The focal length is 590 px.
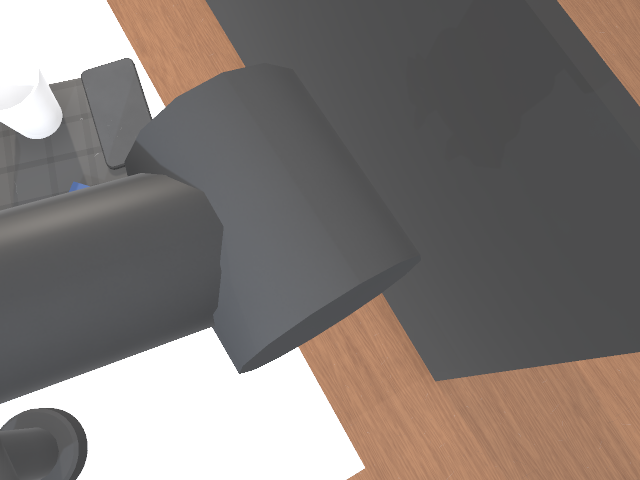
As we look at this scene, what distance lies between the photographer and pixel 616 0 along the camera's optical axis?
5.344 feet

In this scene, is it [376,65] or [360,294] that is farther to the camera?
[376,65]

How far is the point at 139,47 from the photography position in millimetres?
1567

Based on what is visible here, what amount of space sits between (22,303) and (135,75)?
27.41 inches

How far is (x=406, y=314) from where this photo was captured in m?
1.276

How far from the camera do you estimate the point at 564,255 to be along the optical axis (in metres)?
0.546

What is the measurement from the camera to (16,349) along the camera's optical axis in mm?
160

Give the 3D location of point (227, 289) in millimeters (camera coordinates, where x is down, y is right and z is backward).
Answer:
(15, -28, -178)

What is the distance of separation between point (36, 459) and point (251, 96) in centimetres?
55.0

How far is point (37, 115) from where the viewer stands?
28.24 inches

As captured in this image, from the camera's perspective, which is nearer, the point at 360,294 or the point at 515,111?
the point at 360,294

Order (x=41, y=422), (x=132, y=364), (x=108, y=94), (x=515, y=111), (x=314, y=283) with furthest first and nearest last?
(x=108, y=94)
(x=132, y=364)
(x=41, y=422)
(x=515, y=111)
(x=314, y=283)

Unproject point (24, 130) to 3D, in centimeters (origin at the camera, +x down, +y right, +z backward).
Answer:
(-13.8, -37.2, -73.8)

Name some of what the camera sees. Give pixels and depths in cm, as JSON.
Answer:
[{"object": "cup", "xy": [17, 86], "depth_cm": 75.6}]

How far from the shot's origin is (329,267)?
0.556ft

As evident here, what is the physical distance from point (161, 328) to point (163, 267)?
0.020m

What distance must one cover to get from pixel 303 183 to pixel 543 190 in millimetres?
403

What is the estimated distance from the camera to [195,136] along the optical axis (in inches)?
7.11
